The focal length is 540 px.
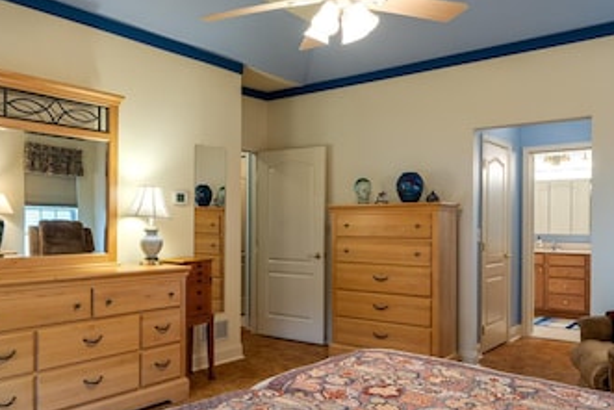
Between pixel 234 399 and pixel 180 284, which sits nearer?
pixel 234 399

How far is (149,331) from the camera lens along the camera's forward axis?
11.4 feet

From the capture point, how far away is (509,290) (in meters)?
6.08

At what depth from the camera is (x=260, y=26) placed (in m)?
4.63

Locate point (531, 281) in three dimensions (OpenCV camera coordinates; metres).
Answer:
(2.29, 0.81, 6.37)

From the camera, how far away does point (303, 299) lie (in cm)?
562

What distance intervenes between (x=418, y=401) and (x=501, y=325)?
4.32 m

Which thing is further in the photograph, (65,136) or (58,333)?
(65,136)

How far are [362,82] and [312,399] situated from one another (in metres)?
4.18

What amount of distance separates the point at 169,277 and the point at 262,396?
76.8 inches

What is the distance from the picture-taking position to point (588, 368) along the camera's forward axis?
11.5ft

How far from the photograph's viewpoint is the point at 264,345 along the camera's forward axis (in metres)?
5.43

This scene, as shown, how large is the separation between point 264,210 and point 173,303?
2.35 meters

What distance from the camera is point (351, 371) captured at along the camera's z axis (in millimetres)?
2185

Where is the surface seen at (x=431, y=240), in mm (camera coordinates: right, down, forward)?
(953, 285, 4695)

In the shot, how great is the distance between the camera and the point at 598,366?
3429 mm

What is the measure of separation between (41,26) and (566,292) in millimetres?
7128

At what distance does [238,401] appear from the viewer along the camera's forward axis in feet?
5.74

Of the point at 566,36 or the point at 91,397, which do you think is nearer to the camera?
the point at 91,397

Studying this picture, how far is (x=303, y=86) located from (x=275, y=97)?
37 cm

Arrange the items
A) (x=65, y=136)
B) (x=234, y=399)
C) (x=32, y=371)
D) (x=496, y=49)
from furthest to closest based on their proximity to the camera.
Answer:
1. (x=496, y=49)
2. (x=65, y=136)
3. (x=32, y=371)
4. (x=234, y=399)

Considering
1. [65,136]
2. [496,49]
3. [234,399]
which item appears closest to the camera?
[234,399]

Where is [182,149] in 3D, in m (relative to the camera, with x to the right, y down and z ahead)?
(-1.06, -0.47, 4.44)
